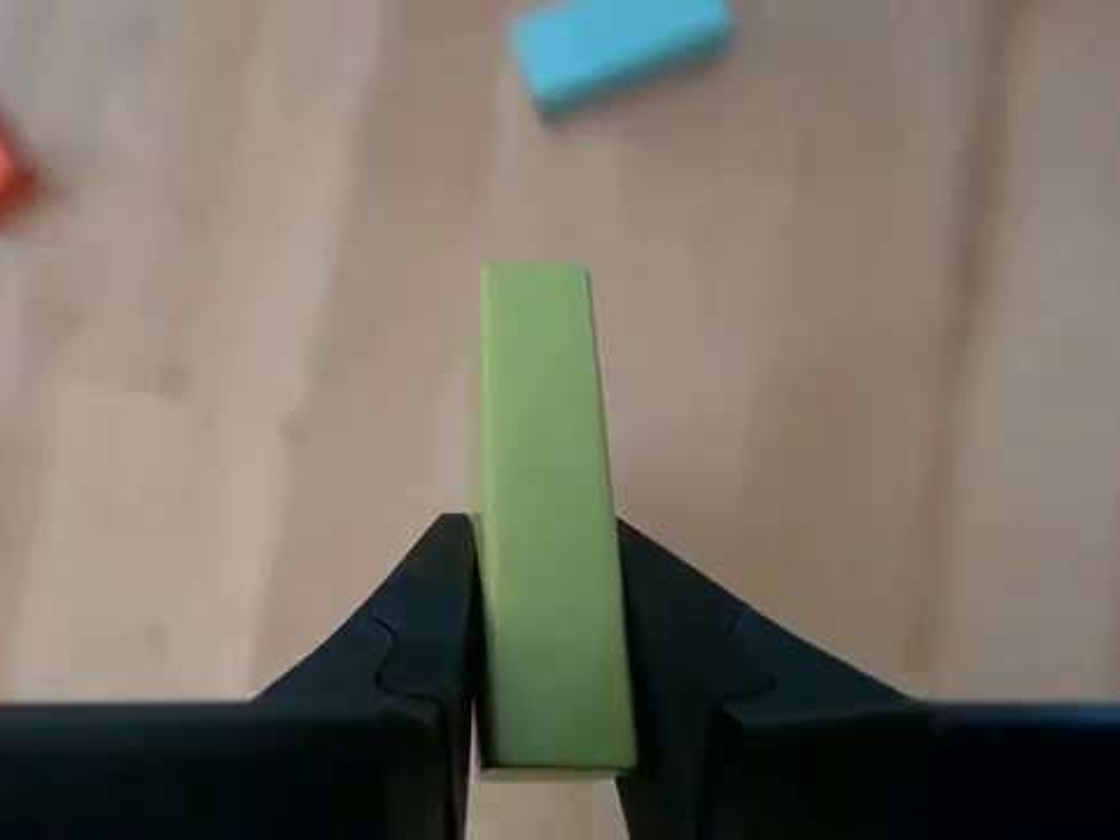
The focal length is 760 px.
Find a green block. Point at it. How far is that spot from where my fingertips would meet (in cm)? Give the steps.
Where the fingertips would meet: pixel (519, 559), depth: about 11.0 cm
Green block: pixel (561, 715), depth: about 7.4 cm
Forward = object depth - fingertip depth = 7.4 - 11.0 = -3.6 cm
Right of the fingertips: about 0.1 cm
Down from the fingertips: about 0.9 cm
Total distance = sqrt(forward^2 + right^2 + down^2) = sqrt((-3.6)^2 + 0.1^2 + 0.9^2) = 3.7 cm
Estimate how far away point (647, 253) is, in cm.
23.2
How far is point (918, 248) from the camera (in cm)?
21.3
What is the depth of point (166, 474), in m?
0.262
